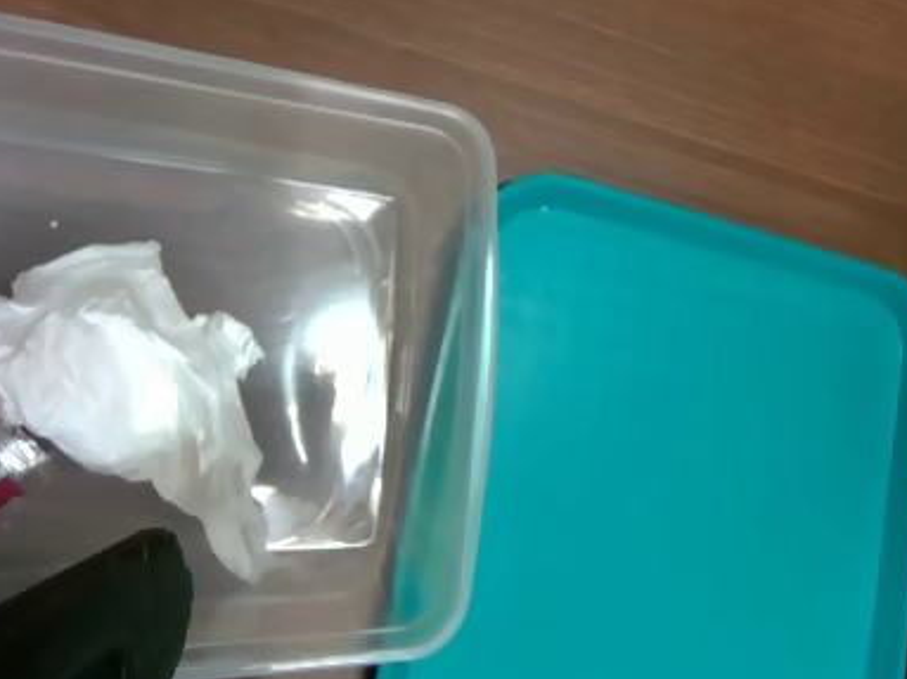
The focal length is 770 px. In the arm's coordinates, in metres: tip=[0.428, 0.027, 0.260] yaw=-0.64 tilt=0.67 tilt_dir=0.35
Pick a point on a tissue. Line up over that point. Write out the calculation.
Tissue: at (107, 370)
Going straight down, the gripper lands at: (317, 426)
Offset right in the image ≈ -0.075 m
Offset up in the image ≈ 0.024 m
Image right, in the arm's axes = (cos(yaw), sin(yaw)) = (cos(-0.64), sin(-0.64)) = (0.802, -0.597)
Image up, in the arm's axes = (-sin(yaw), cos(yaw)) = (0.597, 0.802)
Move = offset right × image right + offset up × image up = -0.075 × (0.802, -0.597) + 0.024 × (0.597, 0.802) = (-0.046, 0.064) m
Target = tip + move = (0.428, 0.027) + (-0.046, 0.064) = (0.382, 0.091) m
Distance to move = √((-0.046)² + 0.064²) = 0.079 m
Lined up to begin with (within 0.02 m)? 0.079 ≥ 0.02, so no
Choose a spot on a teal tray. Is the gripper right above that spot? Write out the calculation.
Teal tray: at (716, 401)
Going straight down, the gripper lands at: (317, 426)
Offset right in the image ≈ 0.207 m
Offset up in the image ≈ 0.010 m
Image right, in the arm's axes = (cos(yaw), sin(yaw)) = (cos(-0.64), sin(-0.64)) = (0.802, -0.597)
Image up, in the arm's axes = (-sin(yaw), cos(yaw)) = (0.597, 0.802)
Move = offset right × image right + offset up × image up = 0.207 × (0.802, -0.597) + 0.010 × (0.597, 0.802) = (0.172, -0.116) m
Target = tip + move = (0.428, 0.027) + (0.172, -0.116) = (0.600, -0.089) m
Distance to move = √(0.172² + (-0.116)²) = 0.207 m
Lined up (within 0.02 m)? 0.207 ≥ 0.02, so no
